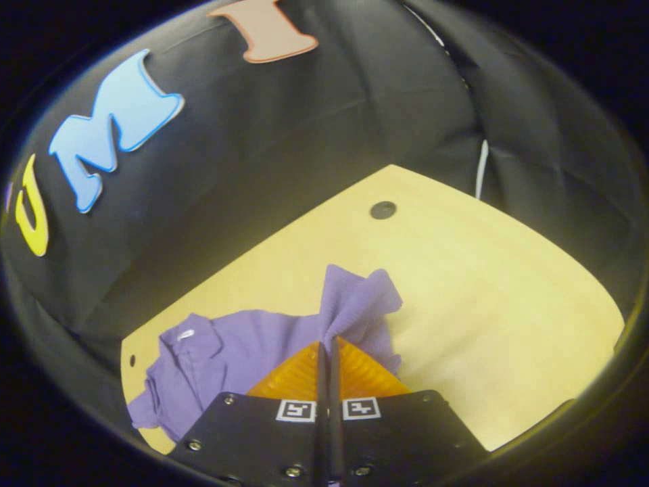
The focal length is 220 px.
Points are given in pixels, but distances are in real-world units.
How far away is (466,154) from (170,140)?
704mm

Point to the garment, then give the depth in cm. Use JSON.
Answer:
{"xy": [230, 358], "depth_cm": 28.1}

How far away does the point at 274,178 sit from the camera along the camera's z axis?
0.441 metres

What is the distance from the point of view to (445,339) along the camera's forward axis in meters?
0.196

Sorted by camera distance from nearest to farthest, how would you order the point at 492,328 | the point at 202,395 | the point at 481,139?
the point at 492,328 < the point at 202,395 < the point at 481,139

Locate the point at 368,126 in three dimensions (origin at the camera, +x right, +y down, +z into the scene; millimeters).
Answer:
(106, -320, 445)

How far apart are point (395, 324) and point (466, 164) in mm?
541

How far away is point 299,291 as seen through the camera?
347mm

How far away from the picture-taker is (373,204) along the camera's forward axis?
1.429ft

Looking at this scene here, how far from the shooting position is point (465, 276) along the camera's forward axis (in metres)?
0.241

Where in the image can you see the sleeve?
(359, 304)

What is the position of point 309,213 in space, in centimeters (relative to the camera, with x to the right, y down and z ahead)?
(-3.5, -8.2, 51.6)

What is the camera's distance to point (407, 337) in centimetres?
22.0

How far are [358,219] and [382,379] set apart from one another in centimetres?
36.2

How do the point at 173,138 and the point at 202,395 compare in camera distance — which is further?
the point at 173,138

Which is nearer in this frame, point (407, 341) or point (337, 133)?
point (407, 341)

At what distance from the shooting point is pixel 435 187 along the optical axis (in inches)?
15.57

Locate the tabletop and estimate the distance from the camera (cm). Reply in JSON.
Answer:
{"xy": [501, 304], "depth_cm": 18.8}

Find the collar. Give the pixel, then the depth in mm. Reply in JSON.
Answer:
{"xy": [184, 336], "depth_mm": 362}

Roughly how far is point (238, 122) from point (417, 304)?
45.6cm

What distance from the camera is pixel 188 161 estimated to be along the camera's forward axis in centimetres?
33.1
